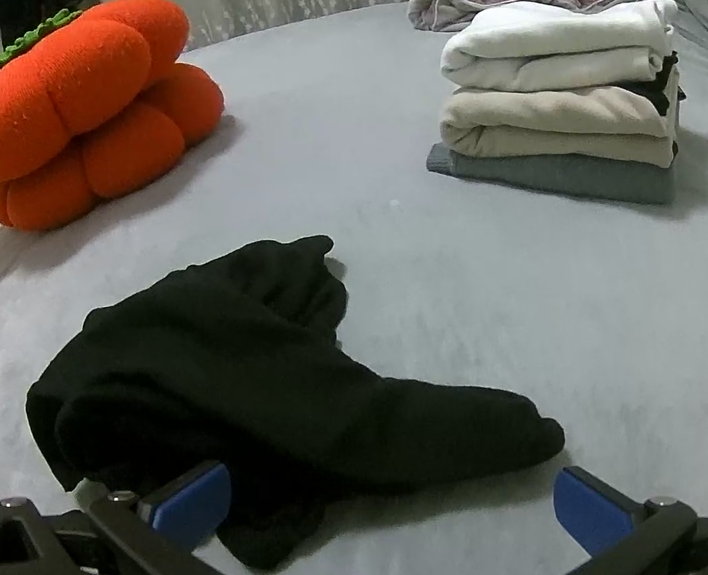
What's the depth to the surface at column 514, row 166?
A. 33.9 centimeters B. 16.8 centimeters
A
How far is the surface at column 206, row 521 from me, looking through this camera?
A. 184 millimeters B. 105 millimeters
B
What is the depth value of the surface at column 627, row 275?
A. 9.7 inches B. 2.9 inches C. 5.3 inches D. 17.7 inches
A
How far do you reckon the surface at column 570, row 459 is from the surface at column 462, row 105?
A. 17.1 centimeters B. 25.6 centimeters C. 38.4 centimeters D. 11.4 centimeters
B
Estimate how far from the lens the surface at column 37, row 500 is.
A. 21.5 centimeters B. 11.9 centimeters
A
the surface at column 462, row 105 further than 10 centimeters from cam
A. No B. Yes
B
